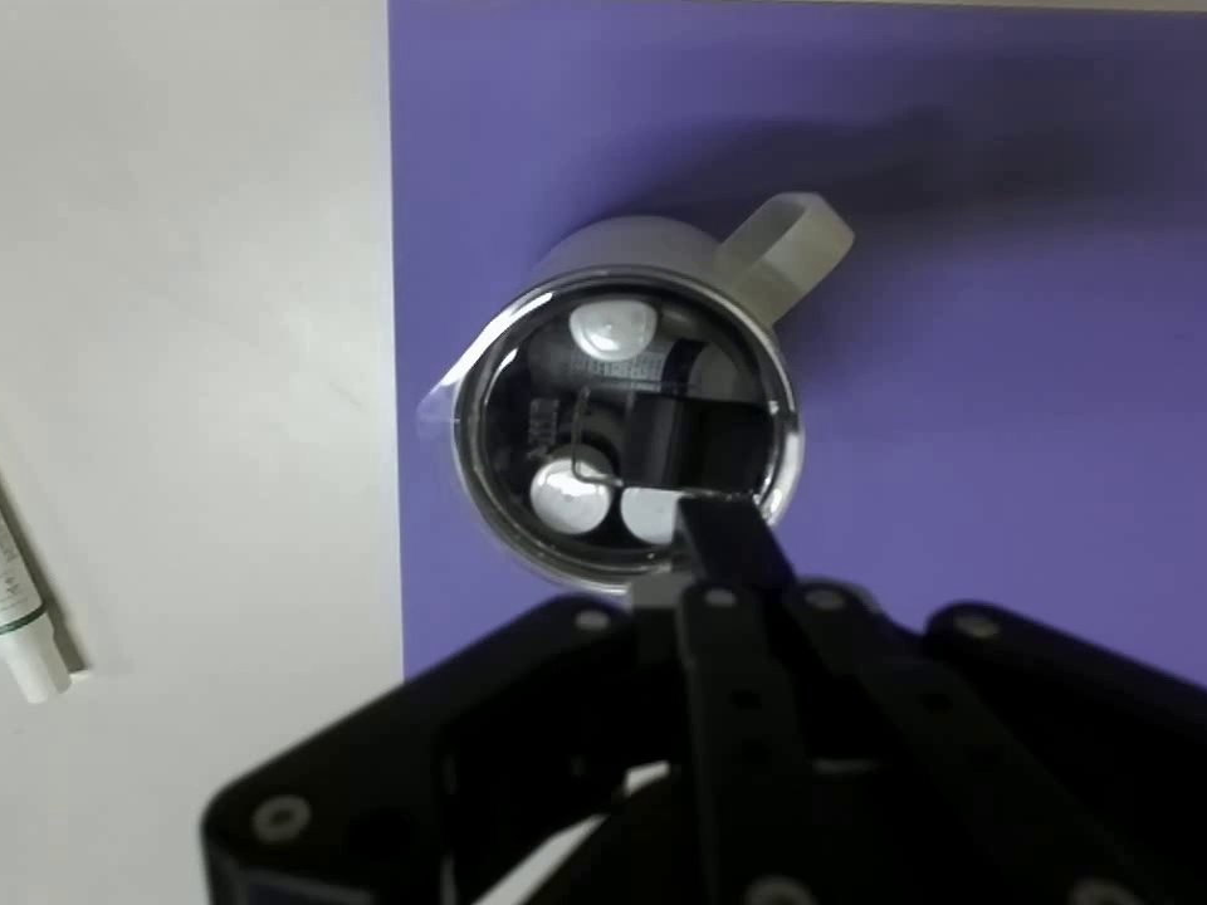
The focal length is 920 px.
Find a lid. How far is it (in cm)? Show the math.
Pixel: (28, 649)
Opposite edges: (19, 628), (49, 697)
Apparent span = √((49 - 19)² + (697 - 628)²) = 75 px
Physical span ≈ 3.2 cm
Depth = focal length · physical span / apparent span = 920 · 3.2 / 75 = 39.3 cm
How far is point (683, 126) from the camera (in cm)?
28.7
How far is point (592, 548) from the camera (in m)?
0.24
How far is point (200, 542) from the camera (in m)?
0.37
